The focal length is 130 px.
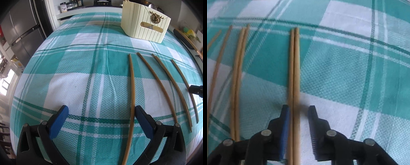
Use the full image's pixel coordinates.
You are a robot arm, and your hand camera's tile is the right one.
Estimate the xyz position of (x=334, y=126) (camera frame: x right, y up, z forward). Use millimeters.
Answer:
(27, -45, 124)

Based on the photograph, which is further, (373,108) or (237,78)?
(237,78)

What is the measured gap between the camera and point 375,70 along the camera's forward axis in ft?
0.46

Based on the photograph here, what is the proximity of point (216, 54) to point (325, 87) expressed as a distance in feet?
0.62

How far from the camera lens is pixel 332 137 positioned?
7.7 centimetres

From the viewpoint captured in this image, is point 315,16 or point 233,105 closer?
point 233,105

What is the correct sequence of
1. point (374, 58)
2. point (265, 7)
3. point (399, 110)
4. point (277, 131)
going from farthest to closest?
point (265, 7), point (374, 58), point (399, 110), point (277, 131)

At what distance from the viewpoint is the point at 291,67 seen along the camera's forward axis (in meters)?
0.15

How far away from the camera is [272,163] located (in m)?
0.11

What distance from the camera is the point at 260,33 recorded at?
0.18 m

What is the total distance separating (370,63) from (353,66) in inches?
0.90

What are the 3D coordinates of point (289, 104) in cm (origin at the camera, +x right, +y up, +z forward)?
(-2.0, -2.4, 13.4)

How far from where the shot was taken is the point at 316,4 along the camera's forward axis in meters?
0.19

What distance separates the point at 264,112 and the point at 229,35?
6.28 inches

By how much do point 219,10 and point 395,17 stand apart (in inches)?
15.92

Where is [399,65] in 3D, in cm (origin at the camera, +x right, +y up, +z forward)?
(12.4, 2.1, 13.8)

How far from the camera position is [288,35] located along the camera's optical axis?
16.9 centimetres

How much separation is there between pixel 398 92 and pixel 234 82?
20.9 cm

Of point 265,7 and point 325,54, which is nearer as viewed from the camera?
point 325,54

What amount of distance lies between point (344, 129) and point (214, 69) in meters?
0.20

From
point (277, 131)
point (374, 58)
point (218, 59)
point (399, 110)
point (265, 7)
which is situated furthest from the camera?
point (265, 7)

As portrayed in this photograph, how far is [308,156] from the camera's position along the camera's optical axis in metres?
0.12

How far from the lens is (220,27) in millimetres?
200
